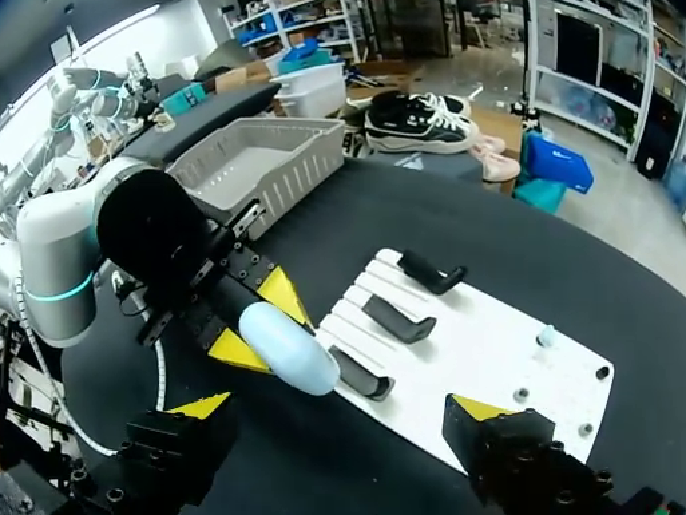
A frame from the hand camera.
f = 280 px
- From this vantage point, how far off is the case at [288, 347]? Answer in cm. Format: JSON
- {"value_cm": 11.0}
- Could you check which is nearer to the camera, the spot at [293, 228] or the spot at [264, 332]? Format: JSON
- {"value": "spot at [264, 332]"}
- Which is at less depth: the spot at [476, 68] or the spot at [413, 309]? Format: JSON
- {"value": "spot at [413, 309]"}
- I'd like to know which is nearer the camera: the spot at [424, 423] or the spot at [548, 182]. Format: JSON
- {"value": "spot at [424, 423]"}
